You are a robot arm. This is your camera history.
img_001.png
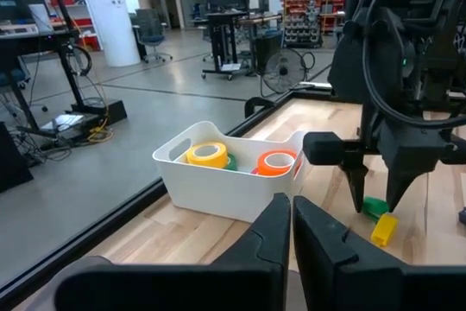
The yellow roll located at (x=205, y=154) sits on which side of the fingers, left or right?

The yellow roll located at (x=205, y=154)? left.

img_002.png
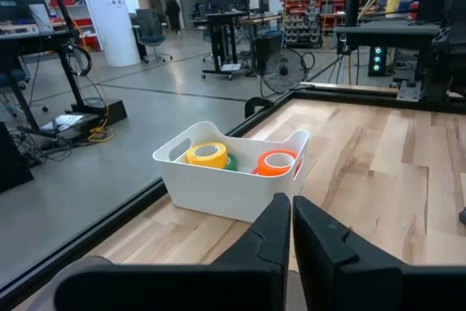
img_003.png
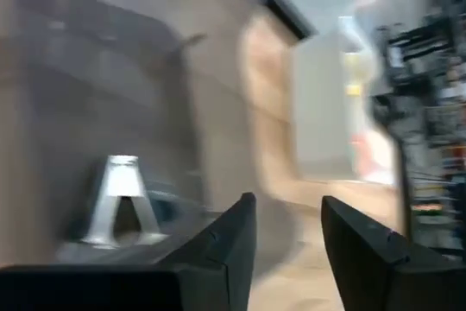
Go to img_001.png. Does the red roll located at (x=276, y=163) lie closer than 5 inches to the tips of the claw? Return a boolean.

False

